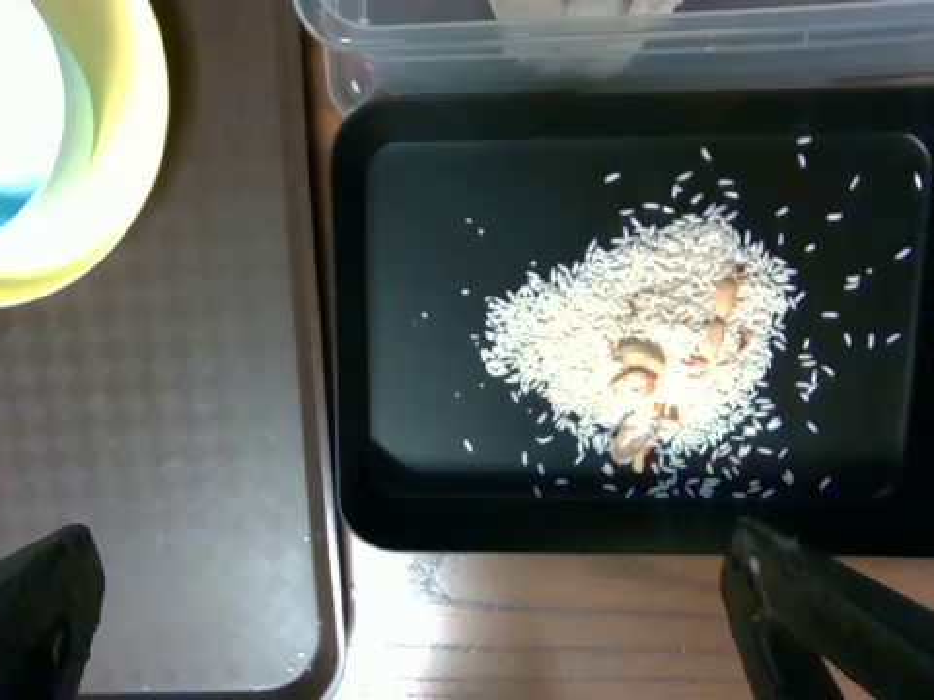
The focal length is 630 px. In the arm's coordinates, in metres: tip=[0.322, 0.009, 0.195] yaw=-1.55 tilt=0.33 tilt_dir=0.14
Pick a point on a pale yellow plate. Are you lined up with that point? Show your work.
Pale yellow plate: pixel (107, 28)
Going straight down, the gripper lands at: (419, 378)
Gap right in the picture ≈ -0.139 m
Gap up in the picture ≈ 0.157 m
Picture right, in the arm's axes = (cos(yaw), sin(yaw)) = (cos(-1.55), sin(-1.55)) = (0.021, -1.000)
Picture up, in the arm's axes = (-sin(yaw), cos(yaw)) = (1.000, 0.021)
Move = gap right * picture right + gap up * picture up = -0.139 * (0.021, -1.000) + 0.157 * (1.000, 0.021) = (0.154, 0.142) m
Target = tip + move = (0.322, 0.009) + (0.154, 0.142) = (0.476, 0.151) m
Distance to move = sqrt(0.154^2 + 0.142^2) = 0.209 m
Lined up (within 0.02 m)? 0.209 >= 0.02, so no
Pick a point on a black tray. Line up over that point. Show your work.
Black tray: pixel (497, 162)
Going straight down, the gripper lands at: (419, 378)
Gap right in the picture ≈ 0.034 m
Gap up in the picture ≈ 0.099 m
Picture right, in the arm's axes = (cos(yaw), sin(yaw)) = (cos(-1.55), sin(-1.55)) = (0.021, -1.000)
Picture up, in the arm's axes = (-sin(yaw), cos(yaw)) = (1.000, 0.021)
Move = gap right * picture right + gap up * picture up = 0.034 * (0.021, -1.000) + 0.099 * (1.000, 0.021) = (0.100, -0.032) m
Target = tip + move = (0.322, 0.009) + (0.100, -0.032) = (0.422, -0.023) m
Distance to move = sqrt(0.100^2 + (-0.032)^2) = 0.105 m
Already lined up (within 0.02 m)? 0.105 >= 0.02, so no
